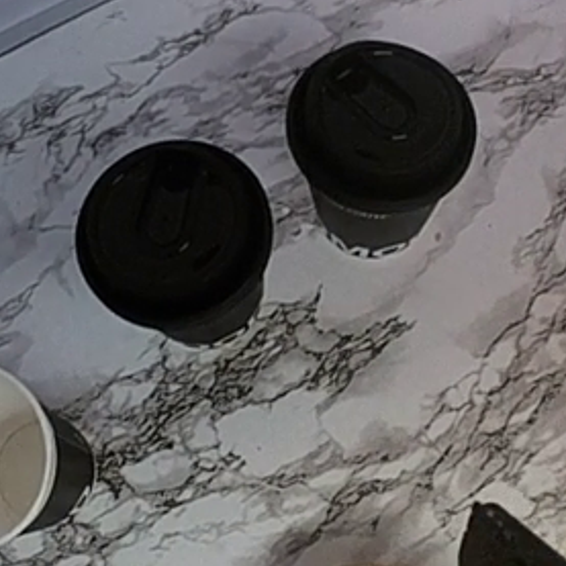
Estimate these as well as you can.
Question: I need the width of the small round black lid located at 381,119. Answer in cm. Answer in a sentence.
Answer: I'd put it at 8.7 centimeters.

